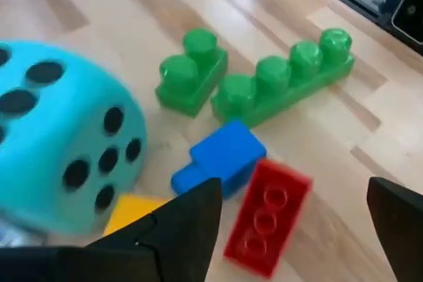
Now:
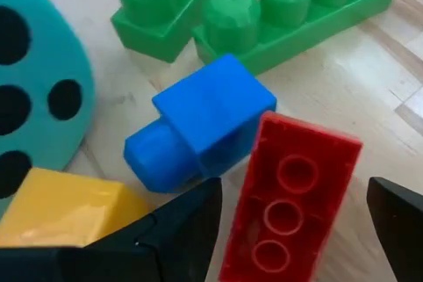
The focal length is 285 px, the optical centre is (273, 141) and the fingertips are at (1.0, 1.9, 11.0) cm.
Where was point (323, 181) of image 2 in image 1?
[289, 203]
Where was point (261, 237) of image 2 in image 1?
[251, 236]
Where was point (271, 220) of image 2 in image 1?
[258, 226]
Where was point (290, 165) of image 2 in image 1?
[272, 192]
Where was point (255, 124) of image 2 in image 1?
[253, 165]
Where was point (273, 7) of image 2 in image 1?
[264, 84]
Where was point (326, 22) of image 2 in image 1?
[302, 88]
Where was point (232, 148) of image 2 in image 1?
[239, 180]
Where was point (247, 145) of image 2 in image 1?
[248, 178]
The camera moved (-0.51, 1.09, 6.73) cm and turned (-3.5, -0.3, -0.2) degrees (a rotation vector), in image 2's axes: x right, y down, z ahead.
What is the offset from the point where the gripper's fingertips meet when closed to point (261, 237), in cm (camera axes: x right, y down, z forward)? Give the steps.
In image 1: (251, 236)
Lens distortion: small
Corrected for the turn = (251, 236) rotated by (3.5, 0.3, 0.2) degrees = (253, 217)
Shift in y = 217 - 237 = -20 px
Pixels from centre = 217 - 141 = 76 px
Depth = (focal length * move down - pixels from centre * move ahead) / shift = (285 * 1.09 - 76 * 6.73) / (-20) = (310.65 - 511.48) / (-20) = -200.83 / (-20) = 10.0 cm
Right of the camera = (x - centre x) * depth / focal length = (261 - 273) * 10.0 / 285 = -0.4 cm
Down from the camera = (y - centre y) * depth / focal length = (237 - 141) * 10.0 / 285 = 3.4 cm
From the fingertips = (right, down, depth) - fingertips = (-0.4, 3.4, 10.0) - (1.0, 1.9, 11.0) = (-1.4, 1.5, -1.0) cm
Between the fingers? maybe
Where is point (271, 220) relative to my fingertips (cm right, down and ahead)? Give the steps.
In image 1: (258, 226)
Lens distortion: small
Corrected for the turn = (258, 226) rotated by (3.5, 0.3, 0.2) degrees = (259, 207)
Shift in y = 207 - 220 = -13 px
Pixels from centre = 207 - 141 = 66 px
Depth = (focal length * move down - pixels from centre * move ahead) / shift = (285 * 1.09 - 66 * 6.73) / (-13) = (310.65 - 444.18) / (-13) = -133.53 / (-13) = 10.3 cm
Right of the camera = (x - centre x) * depth / focal length = (271 - 273) * 10.3 / 285 = -0.1 cm
Down from the camera = (y - centre y) * depth / focal length = (220 - 141) * 10.3 / 285 = 2.9 cm
From the fingertips = (right, down, depth) - fingertips = (-0.1, 2.9, 10.3) - (1.0, 1.9, 11.0) = (-1.1, 1.0, -0.7) cm
Between the fingers? yes
